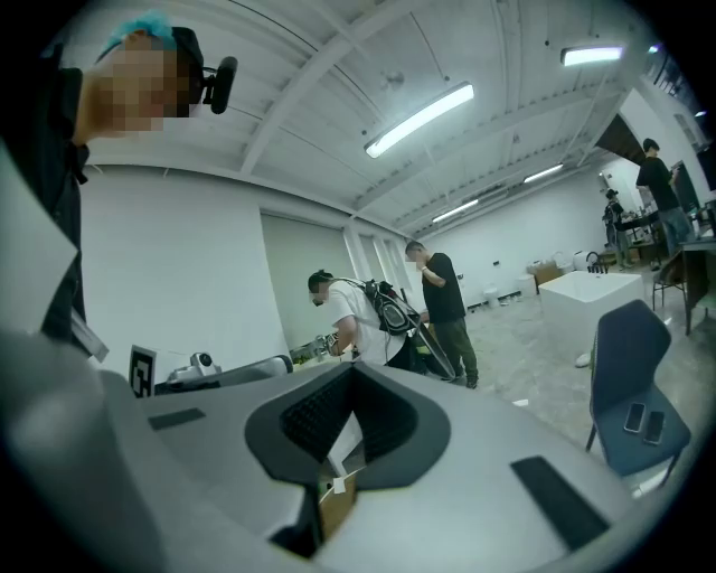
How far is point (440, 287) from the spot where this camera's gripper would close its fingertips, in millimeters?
1580

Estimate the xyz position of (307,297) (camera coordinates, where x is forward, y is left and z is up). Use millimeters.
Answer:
(1958, 588, -190)

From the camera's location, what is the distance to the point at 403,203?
3.33 m

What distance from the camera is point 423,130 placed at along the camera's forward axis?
5.152 feet

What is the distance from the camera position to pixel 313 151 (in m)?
1.57

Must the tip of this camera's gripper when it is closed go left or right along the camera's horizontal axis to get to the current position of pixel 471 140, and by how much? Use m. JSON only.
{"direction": "right", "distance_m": 1.554}

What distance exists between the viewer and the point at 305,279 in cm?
202.6

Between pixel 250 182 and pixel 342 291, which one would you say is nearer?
pixel 342 291

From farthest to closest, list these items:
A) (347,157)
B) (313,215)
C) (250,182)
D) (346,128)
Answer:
(313,215), (347,157), (250,182), (346,128)

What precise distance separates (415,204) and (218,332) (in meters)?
4.02

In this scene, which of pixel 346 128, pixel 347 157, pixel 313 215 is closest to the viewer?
pixel 346 128

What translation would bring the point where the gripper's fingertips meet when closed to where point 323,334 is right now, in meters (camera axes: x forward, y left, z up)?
(1.842, 0.383, -0.580)

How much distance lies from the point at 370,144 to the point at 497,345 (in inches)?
118.10

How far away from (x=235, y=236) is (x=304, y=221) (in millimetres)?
1153

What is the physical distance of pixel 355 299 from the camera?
1030 mm

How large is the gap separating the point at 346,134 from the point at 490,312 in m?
4.59

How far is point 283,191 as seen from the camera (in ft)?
6.31

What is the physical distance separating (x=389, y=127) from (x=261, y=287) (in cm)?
186.5

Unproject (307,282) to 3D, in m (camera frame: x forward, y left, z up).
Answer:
(2.027, 0.607, -0.017)

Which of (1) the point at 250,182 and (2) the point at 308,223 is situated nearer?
(1) the point at 250,182

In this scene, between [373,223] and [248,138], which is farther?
[373,223]

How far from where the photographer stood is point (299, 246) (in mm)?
2110

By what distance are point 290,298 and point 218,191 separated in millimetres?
1330

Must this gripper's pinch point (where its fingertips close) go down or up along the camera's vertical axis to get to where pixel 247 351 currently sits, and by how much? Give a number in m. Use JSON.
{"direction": "down", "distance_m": 0.495}

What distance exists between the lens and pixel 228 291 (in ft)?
3.79

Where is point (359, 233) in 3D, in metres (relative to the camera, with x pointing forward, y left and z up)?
(3.280, -0.063, 0.952)

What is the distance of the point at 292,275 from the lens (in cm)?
189.6
